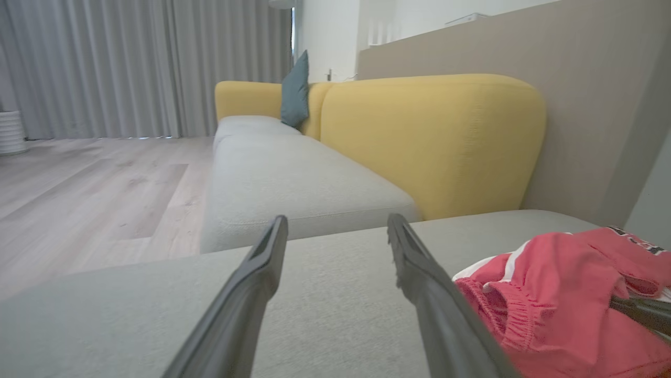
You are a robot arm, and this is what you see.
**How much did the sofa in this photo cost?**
The photo can't tell that.

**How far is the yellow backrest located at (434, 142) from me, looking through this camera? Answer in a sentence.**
The camera's distance to the yellow backrest located at (434, 142) comes out to 27.8 inches.

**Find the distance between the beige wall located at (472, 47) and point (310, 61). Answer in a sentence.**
From the beige wall located at (472, 47) to point (310, 61) it is 82.9 inches.

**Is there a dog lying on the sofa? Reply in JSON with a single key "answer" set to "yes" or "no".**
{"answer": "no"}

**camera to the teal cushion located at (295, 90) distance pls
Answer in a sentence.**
In this image, the depth of the teal cushion located at (295, 90) is roughly 69.3 inches.

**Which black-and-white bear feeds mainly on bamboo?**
The giant panda

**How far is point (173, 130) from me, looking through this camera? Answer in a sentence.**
The estimated depth of point (173, 130) from the camera is 122.5 inches.

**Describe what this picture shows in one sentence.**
A two-fingered gripper reaches over a grey and yellow sofa with a piece of red fabric lying on it, in a room with a pale floor and grey curtains.

